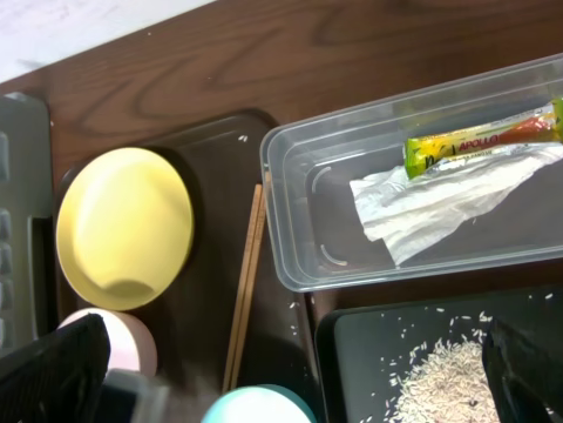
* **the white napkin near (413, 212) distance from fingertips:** 10.9 in
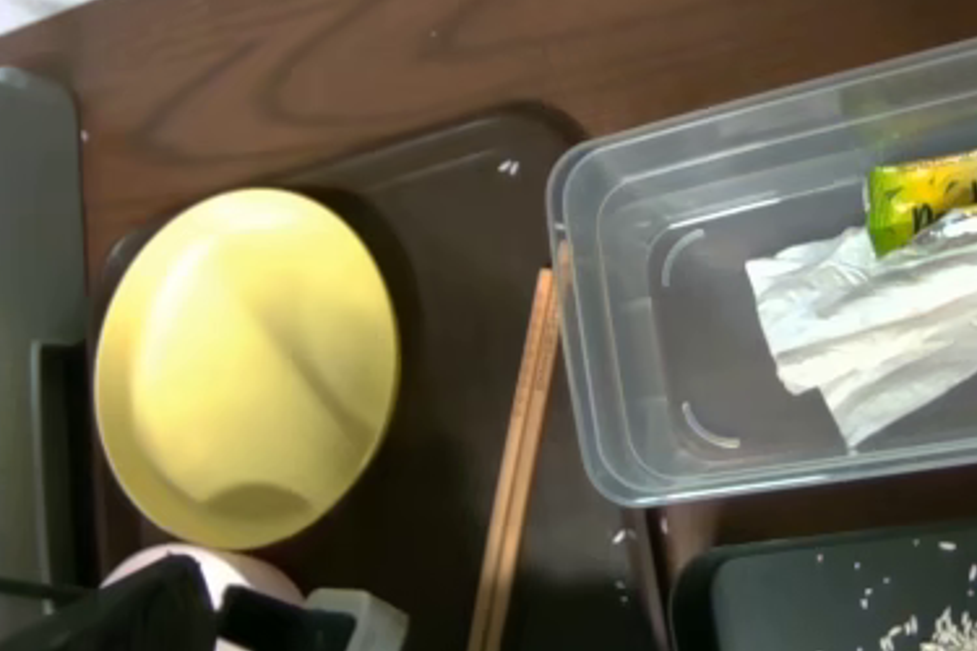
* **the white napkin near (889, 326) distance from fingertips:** 10.9 in
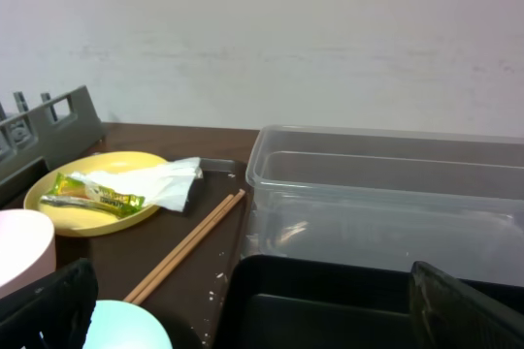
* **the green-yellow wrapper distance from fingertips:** 14.5 in
